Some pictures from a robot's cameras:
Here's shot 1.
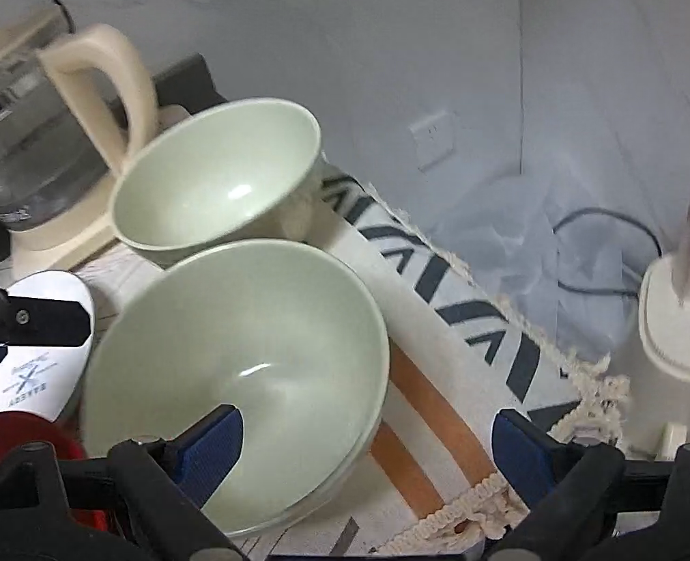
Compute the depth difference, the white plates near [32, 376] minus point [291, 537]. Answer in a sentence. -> The white plates near [32, 376] are 10.4 centimeters farther back.
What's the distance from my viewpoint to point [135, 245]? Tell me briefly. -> 29.0 centimeters, roughly.
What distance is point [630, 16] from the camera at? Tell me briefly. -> Roughly 60.6 centimeters from the viewpoint.
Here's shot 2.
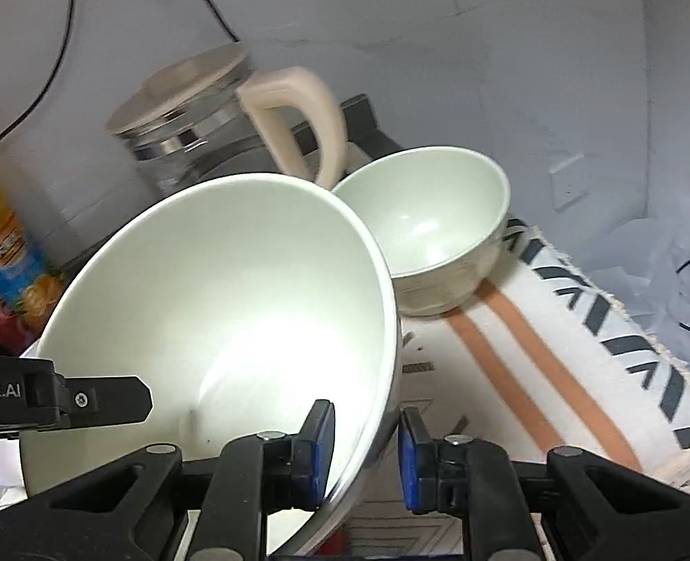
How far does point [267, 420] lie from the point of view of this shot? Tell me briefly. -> Roughly 19.0 centimeters from the viewpoint.
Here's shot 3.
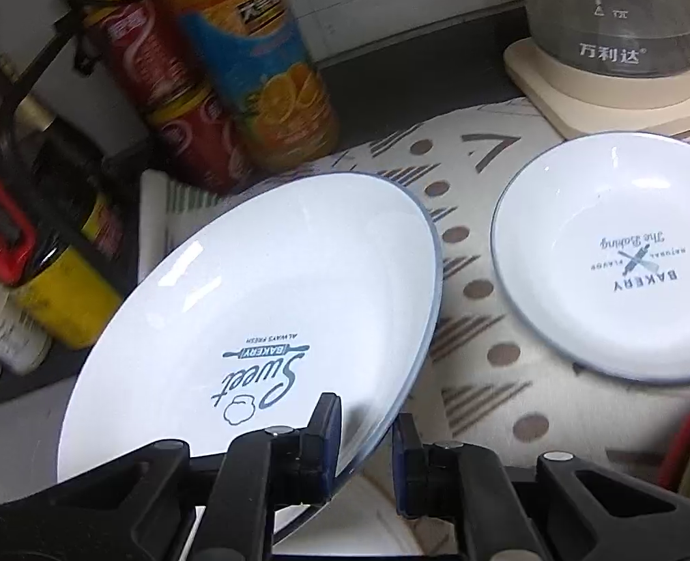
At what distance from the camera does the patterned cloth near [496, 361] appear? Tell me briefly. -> 26.2 centimeters.
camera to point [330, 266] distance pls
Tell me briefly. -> About 21.5 centimeters from the camera.
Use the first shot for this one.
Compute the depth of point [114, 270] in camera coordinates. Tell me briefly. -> Depth: 39.7 centimeters.
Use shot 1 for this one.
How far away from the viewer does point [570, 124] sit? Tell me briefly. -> Roughly 86.8 centimeters.
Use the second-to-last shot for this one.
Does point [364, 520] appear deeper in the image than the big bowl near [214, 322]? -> yes
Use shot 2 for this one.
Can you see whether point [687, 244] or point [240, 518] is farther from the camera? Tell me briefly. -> Farther: point [687, 244]
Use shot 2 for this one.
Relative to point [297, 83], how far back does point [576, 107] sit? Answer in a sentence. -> Point [576, 107] is 39.6 centimeters farther back.
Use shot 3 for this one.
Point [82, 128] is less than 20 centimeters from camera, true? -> no
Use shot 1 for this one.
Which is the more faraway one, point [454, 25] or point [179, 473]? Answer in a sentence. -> It's point [454, 25].
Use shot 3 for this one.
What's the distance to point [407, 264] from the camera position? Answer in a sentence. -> It's about 18.1 centimeters away.
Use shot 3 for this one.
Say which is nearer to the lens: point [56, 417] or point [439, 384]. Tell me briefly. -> Point [439, 384], it seems.
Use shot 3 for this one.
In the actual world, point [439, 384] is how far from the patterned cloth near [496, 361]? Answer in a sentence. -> I get 3.3 centimeters.
